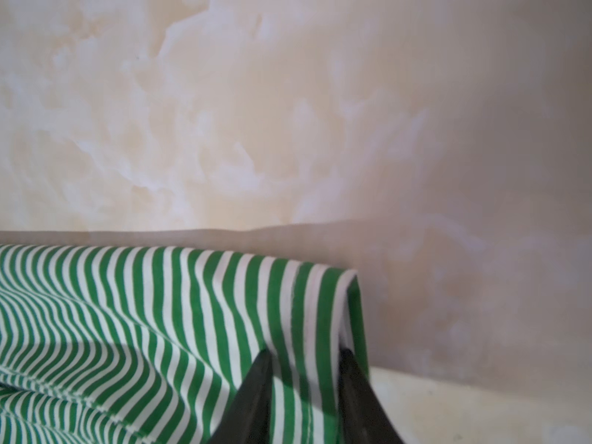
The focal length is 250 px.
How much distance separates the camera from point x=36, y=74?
Depth: 110 millimeters.
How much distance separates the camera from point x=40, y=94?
Depth: 113 millimeters.
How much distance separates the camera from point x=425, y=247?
Depth: 79 millimeters.
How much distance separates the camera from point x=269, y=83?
Depth: 81 millimeters.
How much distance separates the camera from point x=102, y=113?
Depth: 105 millimeters.
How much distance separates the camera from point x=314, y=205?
Depth: 87 millimeters.
